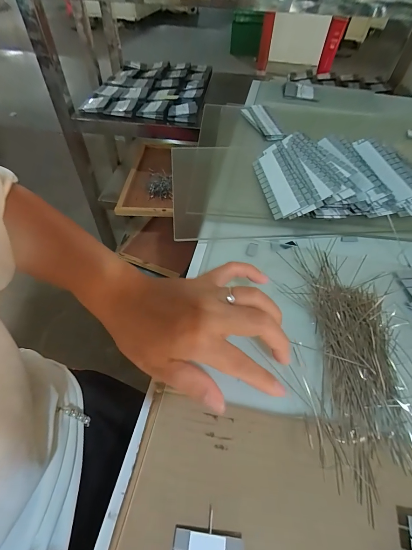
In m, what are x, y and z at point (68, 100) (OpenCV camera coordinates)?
(-0.385, -0.488, 0.759)

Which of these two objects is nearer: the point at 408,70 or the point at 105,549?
the point at 105,549

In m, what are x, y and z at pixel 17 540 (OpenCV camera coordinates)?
(-0.156, 0.219, 0.223)

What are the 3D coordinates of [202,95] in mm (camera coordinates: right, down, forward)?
(-12, -559, 842)

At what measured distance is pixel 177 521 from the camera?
162 millimetres

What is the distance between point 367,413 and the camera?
7.92 inches

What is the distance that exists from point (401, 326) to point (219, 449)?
0.19m

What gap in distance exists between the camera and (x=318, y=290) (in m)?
0.27

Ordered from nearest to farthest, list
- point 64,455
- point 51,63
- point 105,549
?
point 105,549
point 64,455
point 51,63

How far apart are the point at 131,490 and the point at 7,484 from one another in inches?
3.92

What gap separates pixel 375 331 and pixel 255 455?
0.480ft

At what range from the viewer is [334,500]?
0.561 feet

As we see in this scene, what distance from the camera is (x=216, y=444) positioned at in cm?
18.8

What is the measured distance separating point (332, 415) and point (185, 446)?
11.0 cm

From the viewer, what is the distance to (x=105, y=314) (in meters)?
0.21

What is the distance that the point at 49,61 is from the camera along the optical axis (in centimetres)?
65.6

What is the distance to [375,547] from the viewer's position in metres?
0.16

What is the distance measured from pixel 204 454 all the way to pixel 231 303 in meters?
0.10

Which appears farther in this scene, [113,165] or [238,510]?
[113,165]

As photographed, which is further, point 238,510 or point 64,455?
point 64,455

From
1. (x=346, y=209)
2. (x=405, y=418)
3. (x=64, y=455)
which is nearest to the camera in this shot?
(x=405, y=418)

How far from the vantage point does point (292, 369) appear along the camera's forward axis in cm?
22.1

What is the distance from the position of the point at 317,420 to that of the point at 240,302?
103 mm
